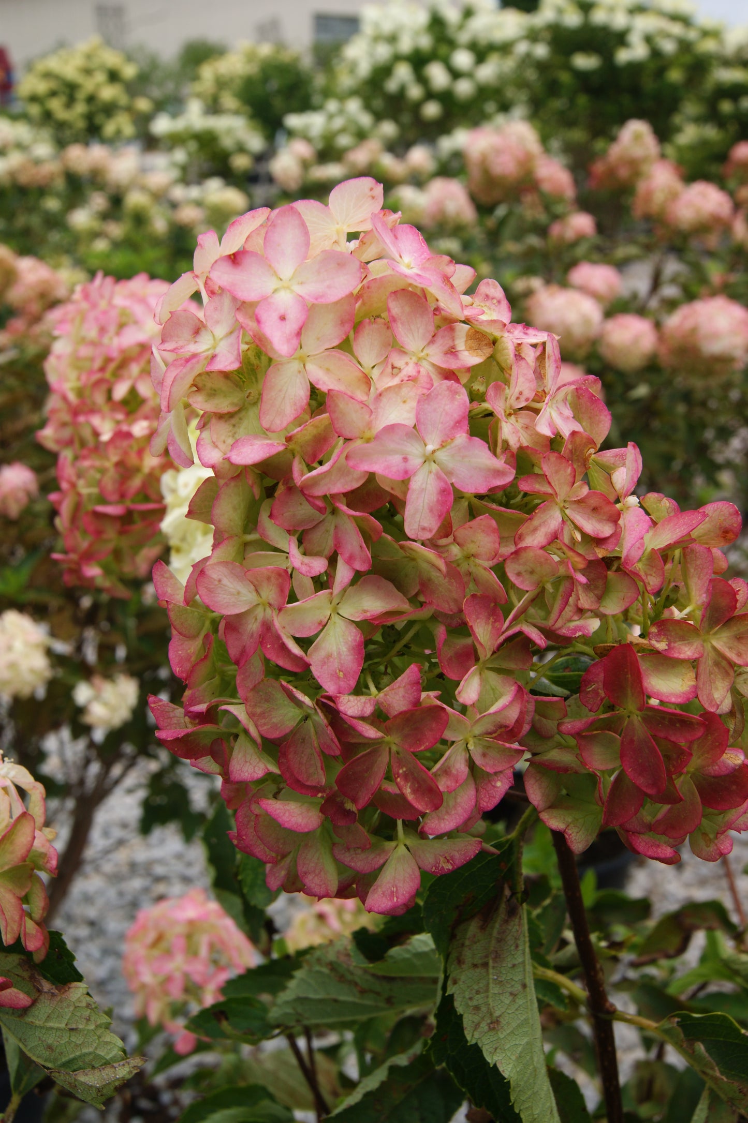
<question>Which is closer to where the photo was taken from, the dark green leaf @ x=503, y=1001 or the green leaf @ x=346, y=992?</question>
<answer>The dark green leaf</answer>
<question>Which is closer to the camera if you compare point x=410, y=855 and the flower cluster @ x=104, y=431?</question>
<answer>Point x=410, y=855</answer>
<question>how far apart the dark green leaf @ x=503, y=1001 and the flower cluster @ x=104, y=431
Answer in cm.</question>
<answer>38.0 cm</answer>
<question>Which one is less deep in the scene, point x=386, y=607 or point x=122, y=521?</question>
<answer>Point x=386, y=607</answer>
